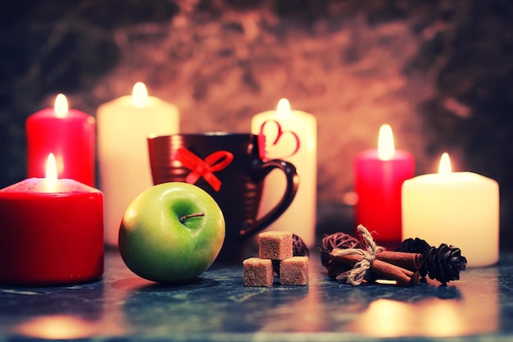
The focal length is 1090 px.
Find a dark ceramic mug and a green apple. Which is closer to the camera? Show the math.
Dark ceramic mug: pixel (223, 178), depth ≈ 83.1 cm
Green apple: pixel (171, 233), depth ≈ 74.0 cm
Depths: 74.0 < 83.1
Closer: green apple
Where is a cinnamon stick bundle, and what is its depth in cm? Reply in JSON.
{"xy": [385, 266], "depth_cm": 74.7}
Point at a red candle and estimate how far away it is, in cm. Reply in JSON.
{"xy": [382, 188], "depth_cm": 90.5}
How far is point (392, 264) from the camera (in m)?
0.76
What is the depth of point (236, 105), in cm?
104.4
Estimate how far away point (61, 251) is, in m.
0.75
